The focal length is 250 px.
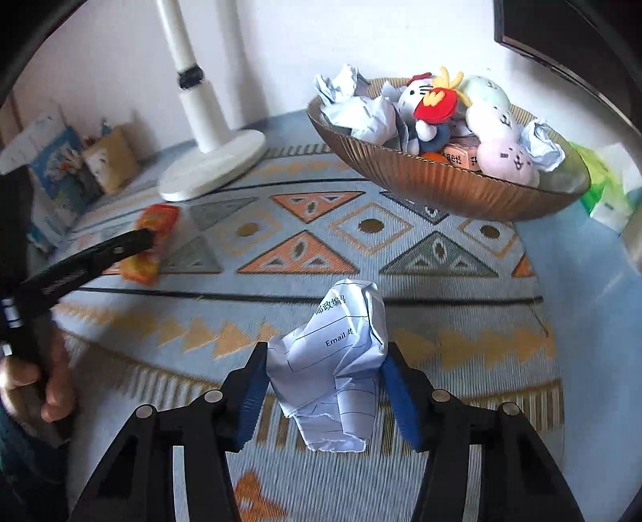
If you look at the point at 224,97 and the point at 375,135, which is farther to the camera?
the point at 224,97

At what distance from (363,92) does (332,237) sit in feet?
0.424

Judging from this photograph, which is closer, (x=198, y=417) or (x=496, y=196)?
(x=198, y=417)

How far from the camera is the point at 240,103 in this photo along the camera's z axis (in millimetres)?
292

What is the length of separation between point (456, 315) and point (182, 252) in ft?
0.719

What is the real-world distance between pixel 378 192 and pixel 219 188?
0.171 m

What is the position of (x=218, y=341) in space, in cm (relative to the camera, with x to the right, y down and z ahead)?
(-6.7, 3.8, 14.4)

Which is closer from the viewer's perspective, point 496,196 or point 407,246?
point 496,196

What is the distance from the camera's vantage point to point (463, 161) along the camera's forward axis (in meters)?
0.154

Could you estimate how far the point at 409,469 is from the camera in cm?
9.2

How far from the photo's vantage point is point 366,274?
16.0 cm

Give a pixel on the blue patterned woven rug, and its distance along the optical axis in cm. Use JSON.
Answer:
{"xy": [401, 257], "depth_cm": 16.4}

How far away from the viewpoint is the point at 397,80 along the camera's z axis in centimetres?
23.7

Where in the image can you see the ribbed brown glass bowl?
(441,181)

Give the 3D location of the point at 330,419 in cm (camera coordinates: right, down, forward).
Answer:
(0.3, 6.3, 10.2)

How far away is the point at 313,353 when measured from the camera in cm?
10.1

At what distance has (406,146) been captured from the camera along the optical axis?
15.2cm

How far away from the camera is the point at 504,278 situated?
14.3 cm

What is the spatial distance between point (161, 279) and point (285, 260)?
114mm
